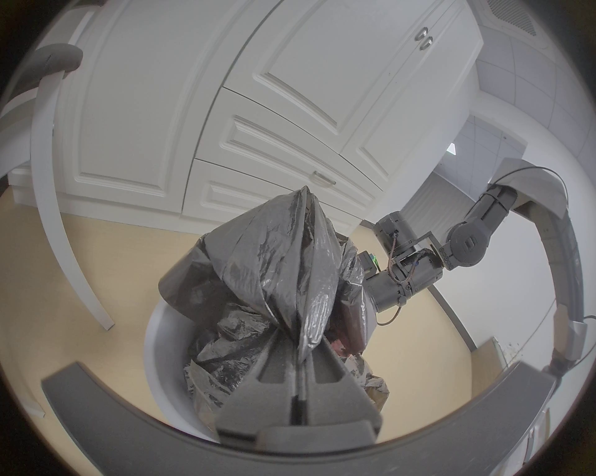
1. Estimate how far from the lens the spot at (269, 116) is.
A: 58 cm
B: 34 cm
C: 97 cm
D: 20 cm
B: 34 cm
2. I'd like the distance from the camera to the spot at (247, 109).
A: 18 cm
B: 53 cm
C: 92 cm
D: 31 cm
D: 31 cm
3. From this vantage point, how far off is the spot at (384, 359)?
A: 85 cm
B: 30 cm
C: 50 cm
C: 50 cm
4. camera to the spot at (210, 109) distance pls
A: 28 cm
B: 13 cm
A: 28 cm
